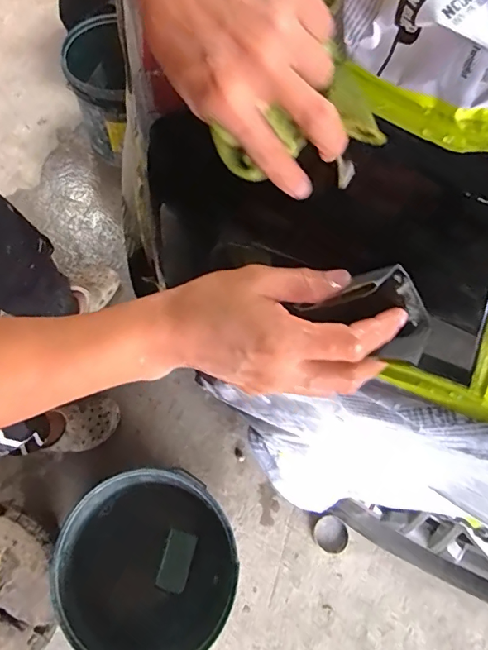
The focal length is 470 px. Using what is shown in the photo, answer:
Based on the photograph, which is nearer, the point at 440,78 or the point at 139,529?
the point at 440,78

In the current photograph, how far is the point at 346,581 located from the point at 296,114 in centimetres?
109.0

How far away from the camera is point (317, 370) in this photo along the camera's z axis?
0.29 meters

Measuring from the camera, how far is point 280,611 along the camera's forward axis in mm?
1063

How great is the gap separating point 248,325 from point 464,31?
0.619 feet

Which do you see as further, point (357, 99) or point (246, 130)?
point (357, 99)

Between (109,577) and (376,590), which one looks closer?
(109,577)

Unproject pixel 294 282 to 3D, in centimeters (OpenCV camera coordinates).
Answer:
(3.1, -2.7, 30.0)

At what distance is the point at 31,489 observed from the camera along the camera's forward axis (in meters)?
1.10

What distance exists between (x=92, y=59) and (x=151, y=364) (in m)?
1.34

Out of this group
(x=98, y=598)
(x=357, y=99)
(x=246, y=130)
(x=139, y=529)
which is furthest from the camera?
(x=139, y=529)

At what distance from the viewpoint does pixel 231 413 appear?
1178 millimetres

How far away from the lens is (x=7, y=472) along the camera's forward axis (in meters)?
1.11

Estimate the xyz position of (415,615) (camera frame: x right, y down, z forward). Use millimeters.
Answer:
(364, 623, 1079)

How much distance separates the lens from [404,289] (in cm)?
29.4

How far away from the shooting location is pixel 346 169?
1.003ft

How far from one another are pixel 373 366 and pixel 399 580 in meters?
0.99

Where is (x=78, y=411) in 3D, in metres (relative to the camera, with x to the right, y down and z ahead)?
(-0.394, 0.204, 1.099)

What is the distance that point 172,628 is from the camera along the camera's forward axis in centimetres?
88.3

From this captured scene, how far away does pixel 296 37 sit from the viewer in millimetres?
251

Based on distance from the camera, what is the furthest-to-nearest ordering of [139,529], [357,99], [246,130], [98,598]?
[139,529] → [98,598] → [357,99] → [246,130]

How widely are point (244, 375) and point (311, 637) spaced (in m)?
0.99

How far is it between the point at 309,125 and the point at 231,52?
5.8 cm
